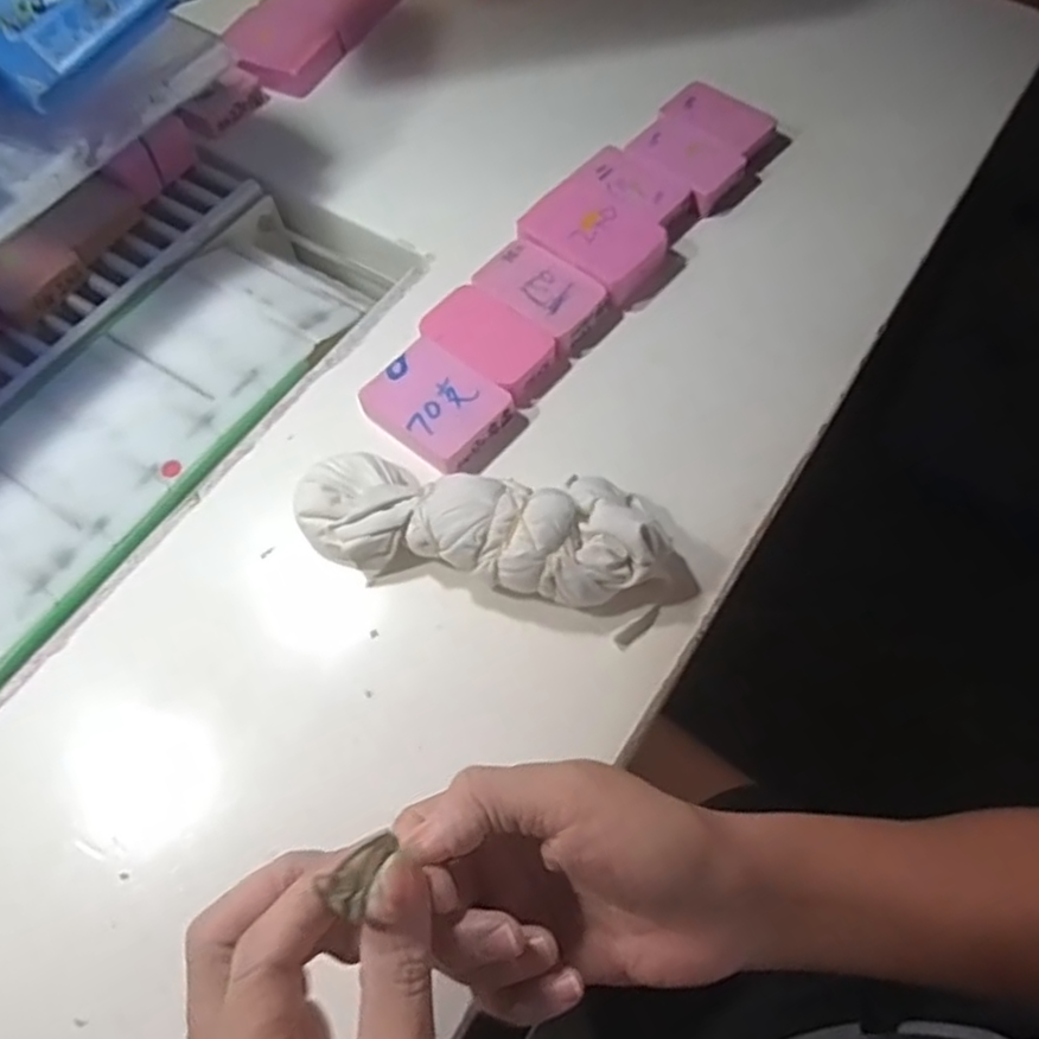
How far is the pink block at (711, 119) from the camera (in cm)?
53.3
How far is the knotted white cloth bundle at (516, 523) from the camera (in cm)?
38.1
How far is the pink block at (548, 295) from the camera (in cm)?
46.5
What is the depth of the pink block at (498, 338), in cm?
45.1
